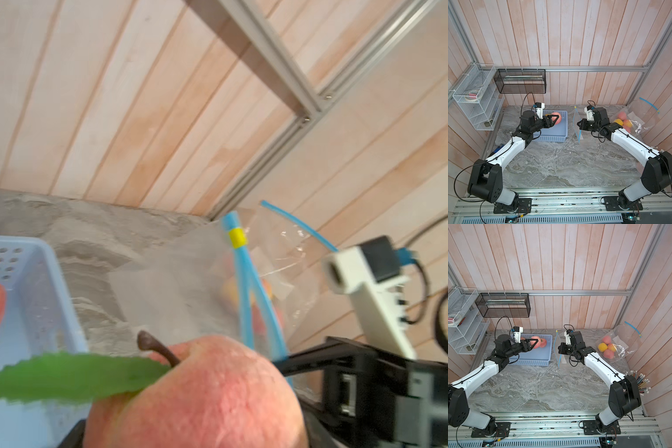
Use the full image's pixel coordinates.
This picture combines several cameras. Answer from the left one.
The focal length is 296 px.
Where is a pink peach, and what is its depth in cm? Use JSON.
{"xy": [194, 428], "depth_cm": 6.9}
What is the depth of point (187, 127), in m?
0.539
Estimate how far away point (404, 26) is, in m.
0.566
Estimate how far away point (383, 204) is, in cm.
62.5
